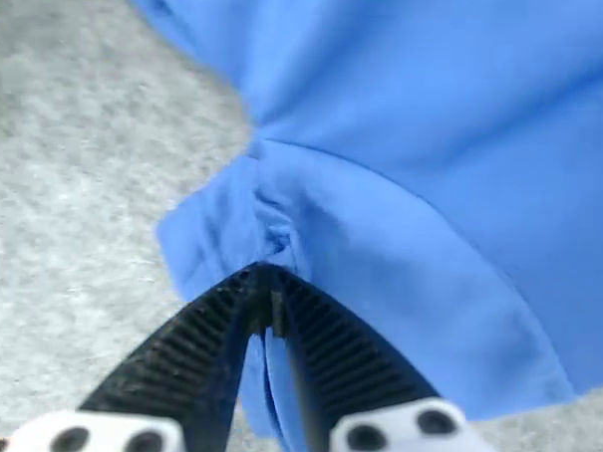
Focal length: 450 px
- From this vantage point, how far off is the blue shirt at column 435, row 162 (cm)? Round it.
= 13
- How far away does the spot at pixel column 215, row 264 sit from the point where this was shot (cm)? Round it.
= 14
- i need the depth for the spot at pixel column 427, row 69
Answer in cm. Round it.
= 12
- Depth to the spot at pixel column 220, row 322, please. Answer in cm. Round it.
= 11
- How far is the spot at pixel column 10, row 91 from me, looking through this camera (cm)? Round it.
= 12
- From where the camera sits, does the spot at pixel column 153, row 38 lie nearer than the spot at pixel column 148, row 218? (yes/no)
= yes
- Range to the spot at pixel column 302, row 188 (cm)? Round it.
= 13
